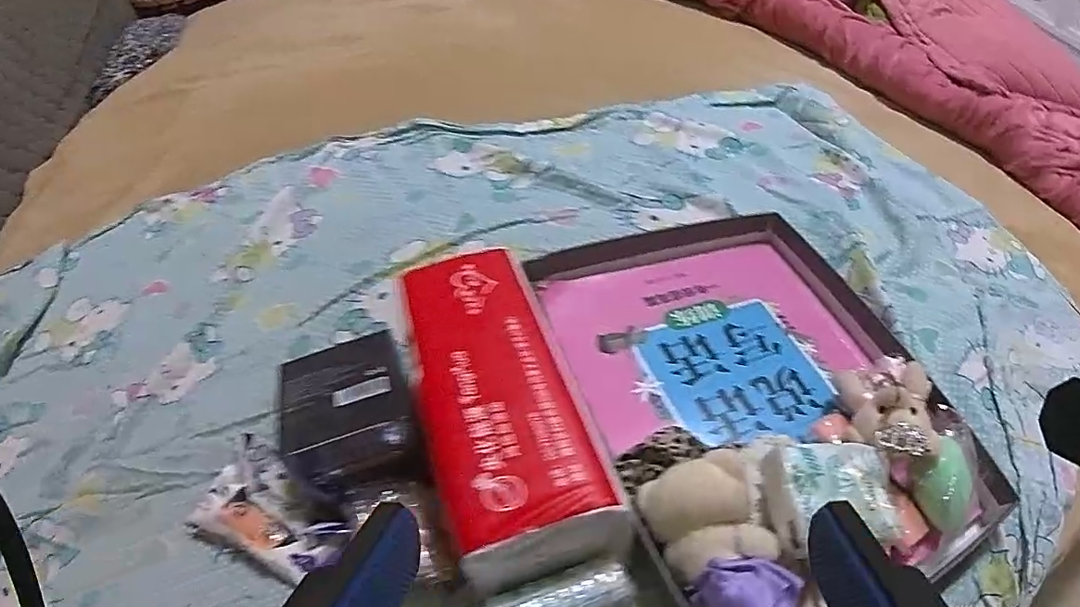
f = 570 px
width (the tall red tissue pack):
72 millimetres
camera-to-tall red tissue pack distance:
230 millimetres
